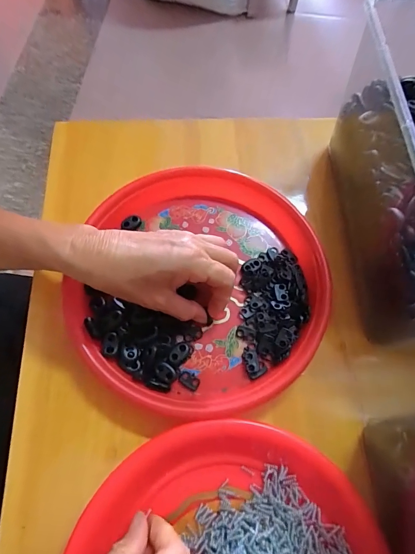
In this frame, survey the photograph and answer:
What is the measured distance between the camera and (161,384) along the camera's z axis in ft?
0.901

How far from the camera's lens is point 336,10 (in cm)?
153.9

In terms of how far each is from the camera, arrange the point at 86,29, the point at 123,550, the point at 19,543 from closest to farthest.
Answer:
the point at 123,550 < the point at 19,543 < the point at 86,29

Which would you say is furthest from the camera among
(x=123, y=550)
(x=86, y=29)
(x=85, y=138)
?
(x=86, y=29)

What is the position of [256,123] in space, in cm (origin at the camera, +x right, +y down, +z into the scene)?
(6.1, -18.9, 40.1)

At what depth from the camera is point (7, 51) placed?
1.461 metres

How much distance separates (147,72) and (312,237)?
1650 mm

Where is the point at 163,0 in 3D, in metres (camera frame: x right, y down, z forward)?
(-0.190, -1.192, 1.404)

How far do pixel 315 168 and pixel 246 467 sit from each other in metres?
0.358

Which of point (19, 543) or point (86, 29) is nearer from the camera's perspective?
point (19, 543)

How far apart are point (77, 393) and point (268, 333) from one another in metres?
0.177

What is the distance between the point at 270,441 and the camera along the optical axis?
255 mm

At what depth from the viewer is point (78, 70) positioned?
3.738 ft

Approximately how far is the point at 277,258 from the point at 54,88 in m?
1.202

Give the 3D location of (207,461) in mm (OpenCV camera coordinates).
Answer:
(0, 150, 266)

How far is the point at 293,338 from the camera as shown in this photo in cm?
29.7

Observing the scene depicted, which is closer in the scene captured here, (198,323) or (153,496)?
(153,496)

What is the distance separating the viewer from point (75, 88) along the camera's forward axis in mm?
1136

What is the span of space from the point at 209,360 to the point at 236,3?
5.588ft

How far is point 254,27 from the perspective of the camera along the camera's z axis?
147.2 centimetres

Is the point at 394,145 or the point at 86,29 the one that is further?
the point at 86,29

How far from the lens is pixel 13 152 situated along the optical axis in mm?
996

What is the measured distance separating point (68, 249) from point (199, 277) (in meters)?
0.099
